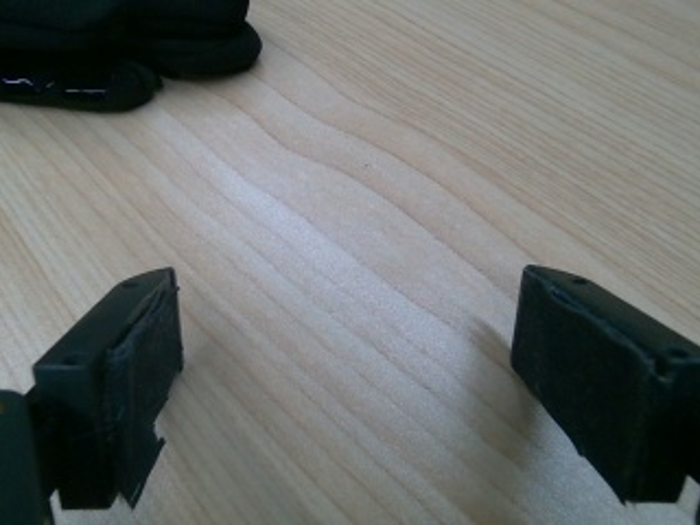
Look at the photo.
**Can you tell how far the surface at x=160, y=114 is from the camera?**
0.136 meters

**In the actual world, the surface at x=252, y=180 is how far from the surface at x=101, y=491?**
0.086 meters

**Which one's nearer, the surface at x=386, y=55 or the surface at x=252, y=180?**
The surface at x=252, y=180

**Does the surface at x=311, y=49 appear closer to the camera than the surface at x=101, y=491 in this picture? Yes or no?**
No

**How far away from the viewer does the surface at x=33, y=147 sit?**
0.126 meters

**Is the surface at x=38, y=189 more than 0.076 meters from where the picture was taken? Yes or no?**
Yes

